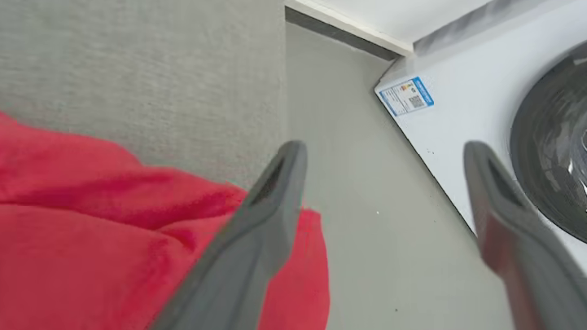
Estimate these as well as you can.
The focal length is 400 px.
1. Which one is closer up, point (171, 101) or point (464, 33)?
Point (171, 101).
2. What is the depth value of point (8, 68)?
192 mm.
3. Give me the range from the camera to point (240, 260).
78 mm.
